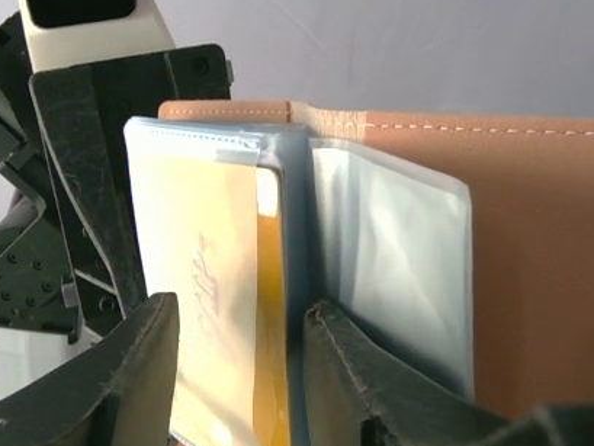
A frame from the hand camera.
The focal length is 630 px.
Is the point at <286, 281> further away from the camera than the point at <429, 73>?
No
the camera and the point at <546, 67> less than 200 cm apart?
Yes
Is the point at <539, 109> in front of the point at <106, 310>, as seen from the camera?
No
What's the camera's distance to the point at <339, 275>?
13.2 cm
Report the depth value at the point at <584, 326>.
11.7 cm
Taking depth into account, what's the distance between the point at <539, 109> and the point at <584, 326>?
57.2 cm
